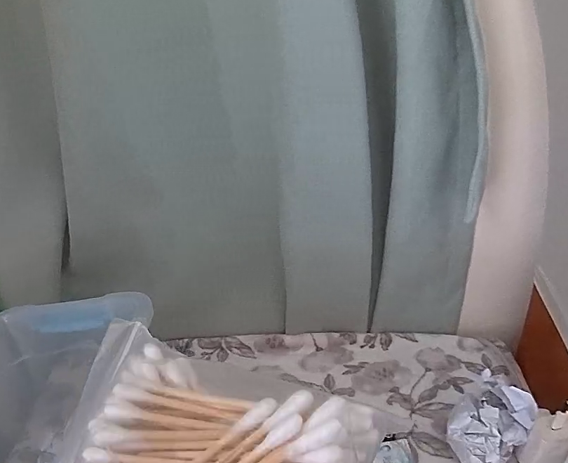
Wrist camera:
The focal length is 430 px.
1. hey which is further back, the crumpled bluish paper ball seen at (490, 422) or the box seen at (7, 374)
the box
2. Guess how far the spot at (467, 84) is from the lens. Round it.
39 cm
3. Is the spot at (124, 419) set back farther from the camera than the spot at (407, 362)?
no
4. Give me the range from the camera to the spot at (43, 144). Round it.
43 cm
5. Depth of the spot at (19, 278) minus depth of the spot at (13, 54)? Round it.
8 cm
